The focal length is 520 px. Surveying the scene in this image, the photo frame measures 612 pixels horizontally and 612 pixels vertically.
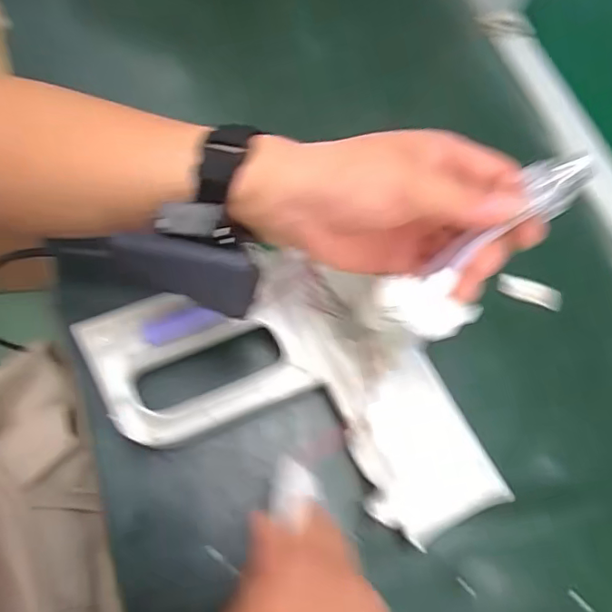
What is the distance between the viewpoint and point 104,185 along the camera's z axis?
0.261 meters

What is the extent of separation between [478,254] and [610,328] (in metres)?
0.204

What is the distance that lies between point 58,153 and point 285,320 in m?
0.159

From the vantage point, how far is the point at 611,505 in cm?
32.8

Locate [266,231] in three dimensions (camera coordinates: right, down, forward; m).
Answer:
(-0.020, -0.038, 0.264)

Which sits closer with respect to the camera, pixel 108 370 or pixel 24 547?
pixel 108 370

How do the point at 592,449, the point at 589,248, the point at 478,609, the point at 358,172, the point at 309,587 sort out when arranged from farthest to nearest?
the point at 589,248 > the point at 592,449 > the point at 478,609 > the point at 358,172 > the point at 309,587

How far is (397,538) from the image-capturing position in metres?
0.316

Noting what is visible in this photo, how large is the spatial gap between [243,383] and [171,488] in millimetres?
79

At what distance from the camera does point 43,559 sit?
14.35 inches

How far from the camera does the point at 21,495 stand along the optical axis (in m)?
0.382

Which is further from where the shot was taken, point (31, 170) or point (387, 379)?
point (387, 379)

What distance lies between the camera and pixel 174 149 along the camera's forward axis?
258 mm

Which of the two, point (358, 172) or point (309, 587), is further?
point (358, 172)

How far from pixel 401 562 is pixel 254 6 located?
47.3 cm

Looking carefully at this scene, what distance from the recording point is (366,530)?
31.4 cm

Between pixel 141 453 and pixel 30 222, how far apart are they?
14.8cm

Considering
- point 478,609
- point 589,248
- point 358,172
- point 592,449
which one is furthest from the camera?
point 589,248

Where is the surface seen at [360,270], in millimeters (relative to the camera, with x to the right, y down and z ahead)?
(29, -19, 278)

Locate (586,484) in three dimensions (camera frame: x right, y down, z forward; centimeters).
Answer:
(17.9, 11.4, 33.3)

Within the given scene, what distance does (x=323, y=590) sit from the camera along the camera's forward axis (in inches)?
8.11

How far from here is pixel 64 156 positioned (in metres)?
0.252

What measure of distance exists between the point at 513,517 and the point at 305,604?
18.2 cm
